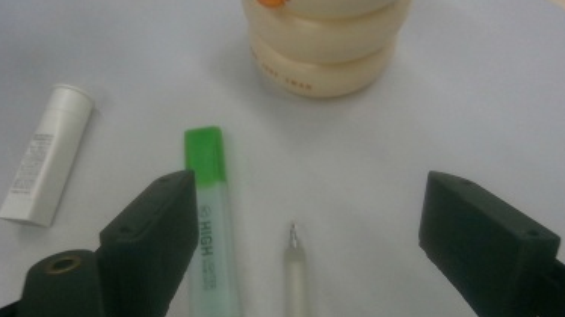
Input: Which side of centre would the white tube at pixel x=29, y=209 appear on in a copy of this photo wrongly mirrored left-to-right twice, left or right? Answer in JSON.
Output: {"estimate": "left"}
Input: After turning this image 90 degrees to the right, is the white tube in the top or bottom half? Answer in JSON.
Output: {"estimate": "top"}
